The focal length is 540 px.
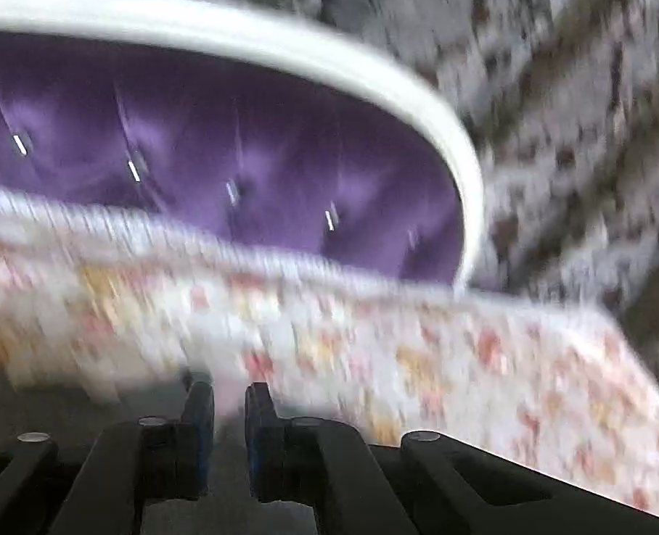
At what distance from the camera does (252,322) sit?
0.363 metres

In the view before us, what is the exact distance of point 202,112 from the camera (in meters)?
0.392

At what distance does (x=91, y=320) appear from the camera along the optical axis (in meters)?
0.291

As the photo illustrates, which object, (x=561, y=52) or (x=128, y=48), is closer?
(x=128, y=48)

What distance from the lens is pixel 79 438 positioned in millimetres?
220

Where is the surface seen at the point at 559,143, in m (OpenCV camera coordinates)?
(0.263, -0.137, 0.559)

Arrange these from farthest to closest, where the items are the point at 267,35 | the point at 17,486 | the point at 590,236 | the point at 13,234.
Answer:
1. the point at 590,236
2. the point at 267,35
3. the point at 13,234
4. the point at 17,486

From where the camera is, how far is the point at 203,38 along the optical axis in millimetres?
388

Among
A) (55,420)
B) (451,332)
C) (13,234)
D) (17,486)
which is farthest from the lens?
(451,332)

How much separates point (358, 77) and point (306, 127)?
0.073 metres

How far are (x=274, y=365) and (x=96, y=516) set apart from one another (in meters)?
0.281

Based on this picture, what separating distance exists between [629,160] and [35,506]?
2.296 ft

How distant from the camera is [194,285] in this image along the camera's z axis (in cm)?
35.9

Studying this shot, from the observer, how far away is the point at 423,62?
49.3cm

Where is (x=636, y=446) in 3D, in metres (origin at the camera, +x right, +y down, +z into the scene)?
(0.326, 0.178, 0.475)

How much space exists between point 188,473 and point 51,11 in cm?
37.8

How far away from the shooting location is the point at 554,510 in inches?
2.77

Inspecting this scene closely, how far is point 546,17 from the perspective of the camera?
1.624ft

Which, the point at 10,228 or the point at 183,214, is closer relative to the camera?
the point at 10,228

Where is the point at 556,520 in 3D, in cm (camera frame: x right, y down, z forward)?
(3.5, 3.6, 6.8)

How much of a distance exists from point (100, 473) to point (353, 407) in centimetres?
28.0

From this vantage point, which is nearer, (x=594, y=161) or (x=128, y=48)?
(x=128, y=48)

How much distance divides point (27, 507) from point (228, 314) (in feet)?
0.955
